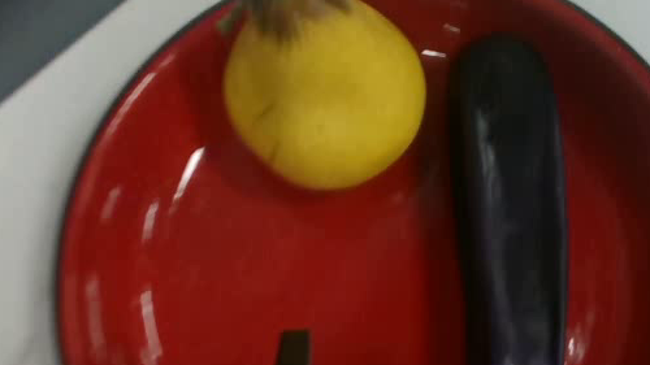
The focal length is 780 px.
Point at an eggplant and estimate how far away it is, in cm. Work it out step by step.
Location: (510, 237)
Edges: (460, 261), (566, 252)
Size in the image = √((566 − 460)² + (261 − 252)²) = 106 px
True size ≈ 3.6 cm
Distance from the camera = focal length × true size / size in the image = 780 × 3.6 / 106 = 26.5 cm
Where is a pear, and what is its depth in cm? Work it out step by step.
Location: (324, 99)
Edges: (234, 11), (399, 155)
Size in the image = √((399 − 234)² + (155 − 11)²) = 219 px
True size ≈ 7.5 cm
Distance from the camera = focal length × true size / size in the image = 780 × 7.5 / 219 = 26.7 cm
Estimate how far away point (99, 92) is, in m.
0.308
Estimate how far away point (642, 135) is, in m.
0.286
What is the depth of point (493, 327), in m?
0.262
